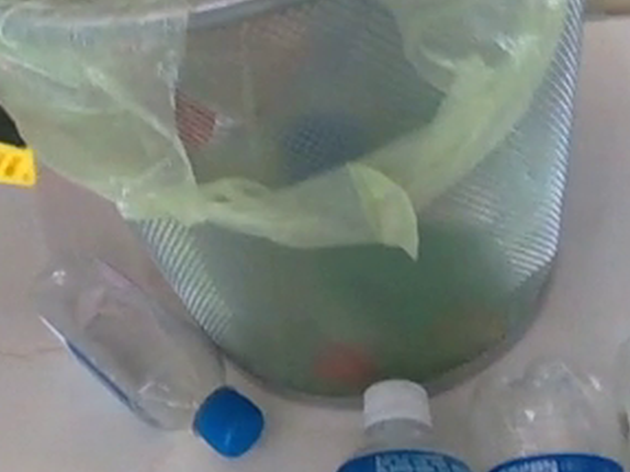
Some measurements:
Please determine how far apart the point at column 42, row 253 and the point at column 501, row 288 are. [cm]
32.0 cm
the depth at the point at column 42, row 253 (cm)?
Roughly 57.7 cm.
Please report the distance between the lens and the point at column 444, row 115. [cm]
Depth: 28.2 cm.
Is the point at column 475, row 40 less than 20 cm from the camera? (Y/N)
N
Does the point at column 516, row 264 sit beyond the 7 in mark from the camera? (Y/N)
Y
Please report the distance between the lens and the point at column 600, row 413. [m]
Approximately 0.390 m.
